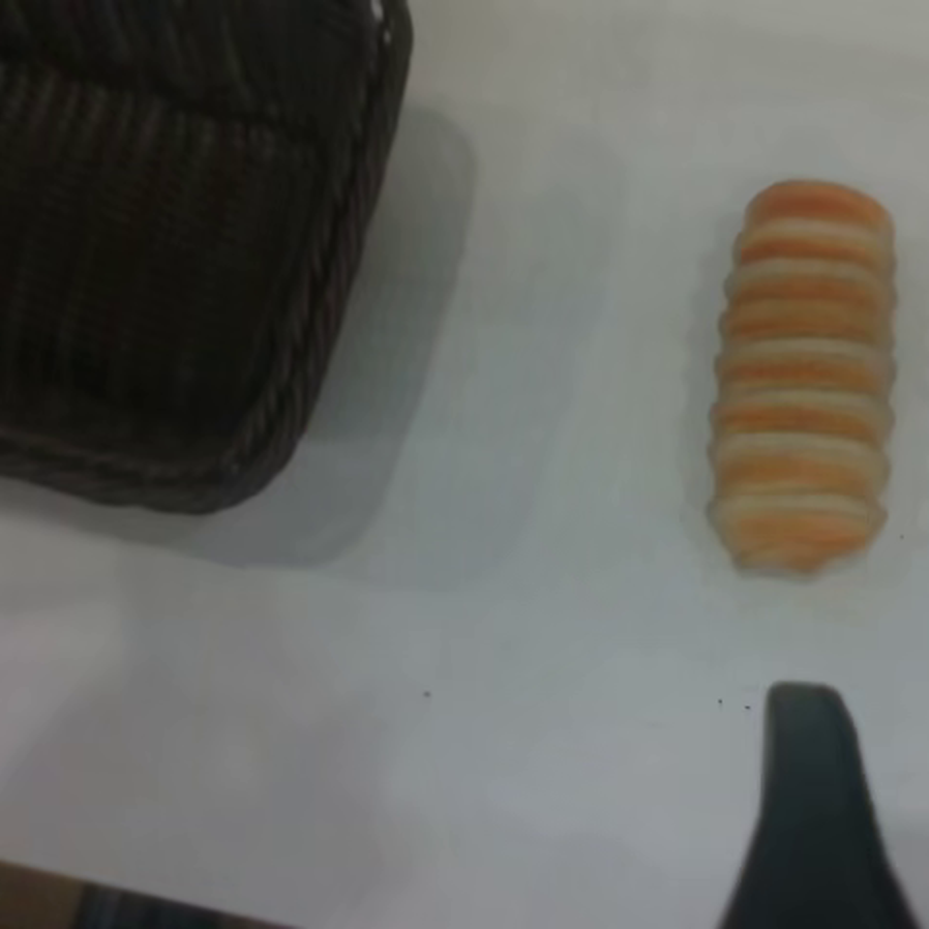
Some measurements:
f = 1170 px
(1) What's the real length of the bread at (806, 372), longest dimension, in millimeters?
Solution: 141 millimeters
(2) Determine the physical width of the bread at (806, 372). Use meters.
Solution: 0.062 meters
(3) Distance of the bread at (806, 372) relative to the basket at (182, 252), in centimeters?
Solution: 25.7 centimeters
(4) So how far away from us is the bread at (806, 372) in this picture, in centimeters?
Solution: 40.4 centimeters
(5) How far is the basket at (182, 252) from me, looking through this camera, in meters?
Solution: 0.478 meters
